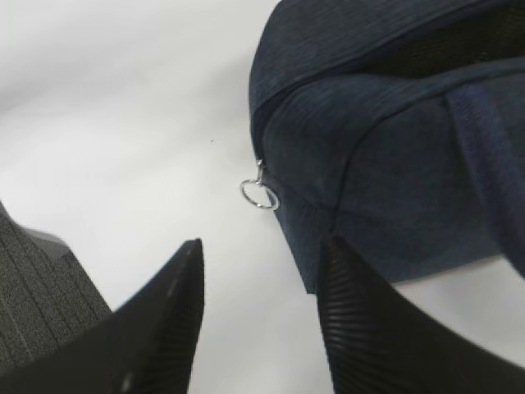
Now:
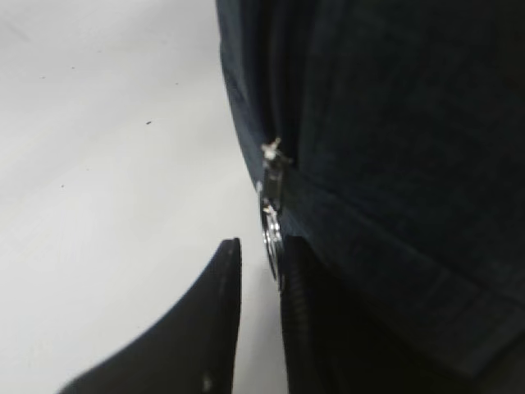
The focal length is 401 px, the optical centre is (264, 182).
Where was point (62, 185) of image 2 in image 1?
[166, 168]
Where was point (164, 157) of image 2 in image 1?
[222, 160]
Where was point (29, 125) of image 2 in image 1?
[149, 132]
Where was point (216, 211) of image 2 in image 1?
[246, 192]
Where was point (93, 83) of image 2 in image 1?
[187, 111]
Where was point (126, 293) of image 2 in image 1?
[195, 225]
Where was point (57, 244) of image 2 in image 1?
[162, 197]
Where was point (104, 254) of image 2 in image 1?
[185, 205]
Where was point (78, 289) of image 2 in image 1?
[171, 220]
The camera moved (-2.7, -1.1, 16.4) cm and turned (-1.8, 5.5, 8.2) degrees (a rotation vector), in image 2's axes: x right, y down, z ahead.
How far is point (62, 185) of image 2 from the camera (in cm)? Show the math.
Match in image 1: (166, 168)
Lens distortion: small
With the camera's turn undone = (166, 168) rotated by (1.8, -5.5, -8.2) degrees = (122, 172)
Parallax in x = 122 - 62 = 60 px
Pixels from centre = 122 - 264 = -142 px
Depth = (focal length * move right - pixels from centre * move ahead) / parallax = (401 * (-2.7) - (-142) * 16.4) / 60 = (-1082.7 - (-2328.8)) / 60 = 1246.1 / 60 = 20.8 cm
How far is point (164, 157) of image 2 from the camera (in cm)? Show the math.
Match in image 1: (222, 160)
Lens distortion: small
With the camera's turn undone = (222, 160) rotated by (1.8, -5.5, -8.2) degrees = (179, 156)
Parallax in x = 179 - 164 = 15 px
Pixels from centre = 179 - 264 = -85 px
Depth = (focal length * move right - pixels from centre * move ahead) / parallax = (401 * (-2.7) - (-85) * 16.4) / 15 = (-1082.7 - (-1394)) / 15 = 311.3 / 15 = 20.8 cm
